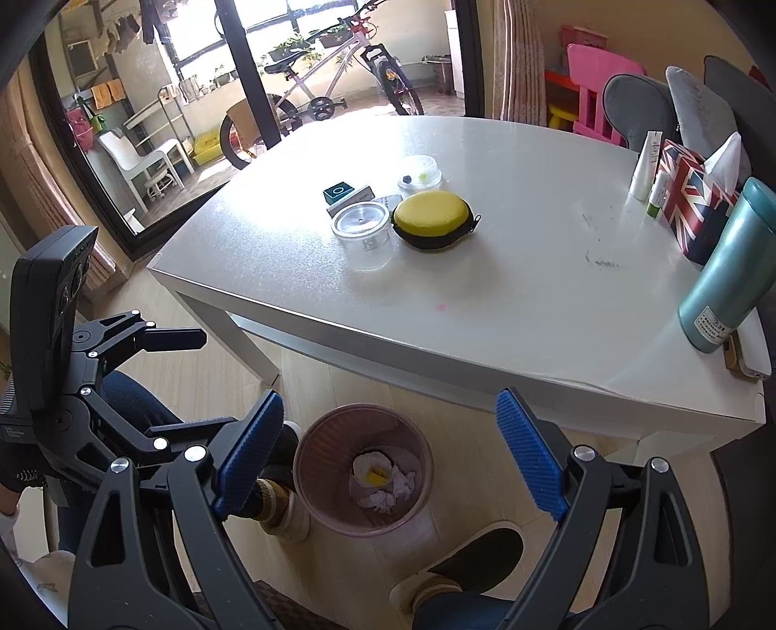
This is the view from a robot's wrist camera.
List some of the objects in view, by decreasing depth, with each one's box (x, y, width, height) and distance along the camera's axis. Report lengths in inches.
bicycle: [219, 0, 204, 169], 51.3 in
pink trash can: [293, 404, 140, 133], 19.2 in
clear plastic container: [397, 155, 45, 44], 13.7 in
small teal box: [323, 182, 32, 23], 13.4 in
clear plastic container: [331, 202, 60, 68], 11.3 in

